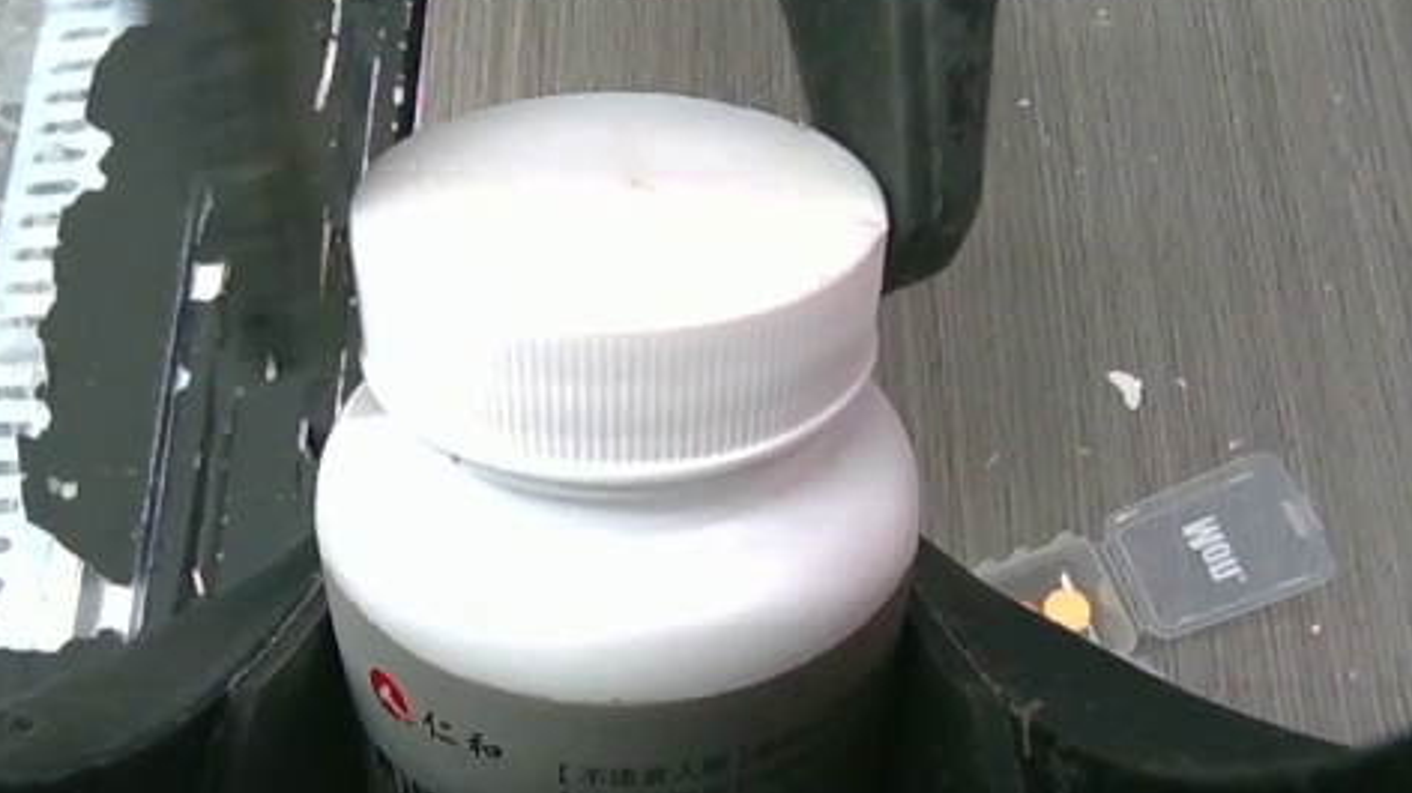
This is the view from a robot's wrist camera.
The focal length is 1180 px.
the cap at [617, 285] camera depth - 80 mm
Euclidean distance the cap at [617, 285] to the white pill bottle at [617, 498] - 15 mm
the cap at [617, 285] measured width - 38 mm
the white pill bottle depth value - 84 mm
